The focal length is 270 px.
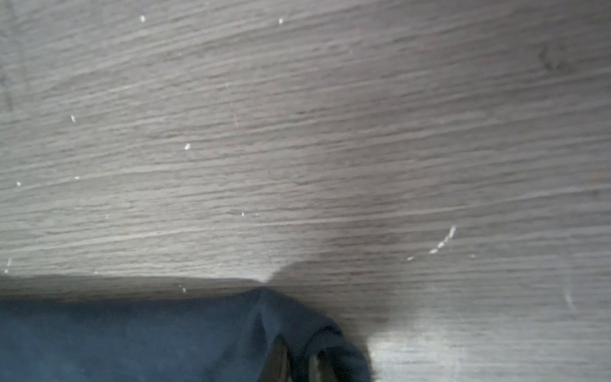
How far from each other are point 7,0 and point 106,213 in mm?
91

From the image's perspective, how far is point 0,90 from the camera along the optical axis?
0.394 ft

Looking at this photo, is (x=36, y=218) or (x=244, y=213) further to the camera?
(x=36, y=218)

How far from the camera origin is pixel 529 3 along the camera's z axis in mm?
80

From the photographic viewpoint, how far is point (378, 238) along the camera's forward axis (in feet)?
0.319

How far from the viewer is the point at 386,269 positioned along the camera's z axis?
0.098m

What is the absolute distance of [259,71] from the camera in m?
0.097

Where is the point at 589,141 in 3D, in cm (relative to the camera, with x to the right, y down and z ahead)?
(8.7, -1.4, 8.1)

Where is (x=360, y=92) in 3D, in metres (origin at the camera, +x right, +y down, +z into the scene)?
(0.019, -0.031, 0.092)

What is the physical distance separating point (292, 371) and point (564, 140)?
0.361 feet

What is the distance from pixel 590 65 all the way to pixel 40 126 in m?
0.204

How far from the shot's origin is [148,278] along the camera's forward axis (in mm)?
118

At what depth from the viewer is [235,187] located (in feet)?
0.344

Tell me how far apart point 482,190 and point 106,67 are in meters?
0.148

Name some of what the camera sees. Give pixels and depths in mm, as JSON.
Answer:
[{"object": "navy cloth", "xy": [103, 355], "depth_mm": 120}]

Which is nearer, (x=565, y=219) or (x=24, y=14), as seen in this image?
(x=565, y=219)

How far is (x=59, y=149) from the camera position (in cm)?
11.8
